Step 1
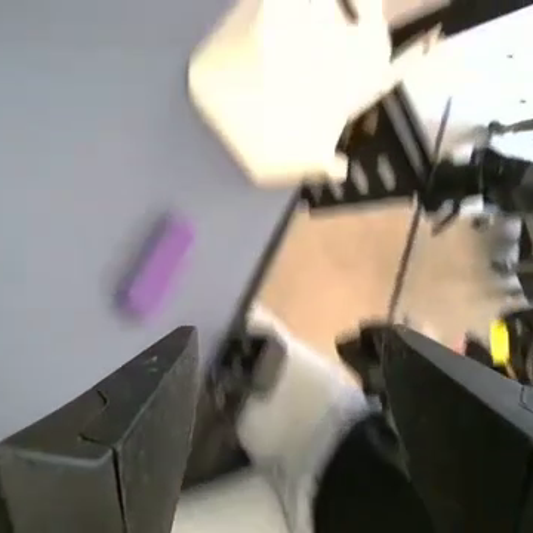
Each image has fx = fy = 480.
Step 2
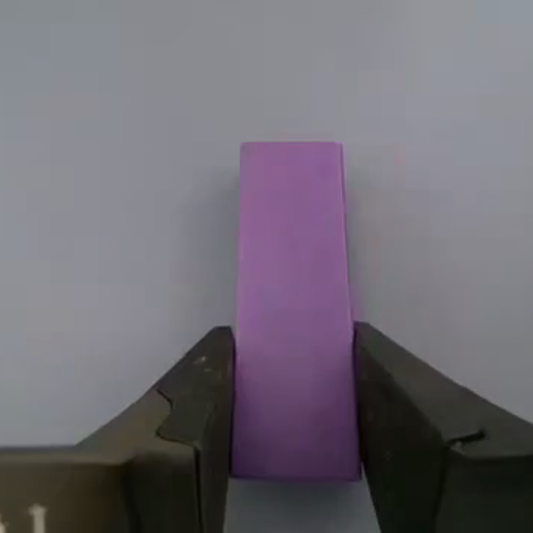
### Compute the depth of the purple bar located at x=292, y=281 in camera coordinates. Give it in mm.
103 mm

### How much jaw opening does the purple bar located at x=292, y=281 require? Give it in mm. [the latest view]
24 mm

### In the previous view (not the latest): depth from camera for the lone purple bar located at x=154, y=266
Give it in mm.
325 mm

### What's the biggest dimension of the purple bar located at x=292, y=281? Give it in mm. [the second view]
74 mm

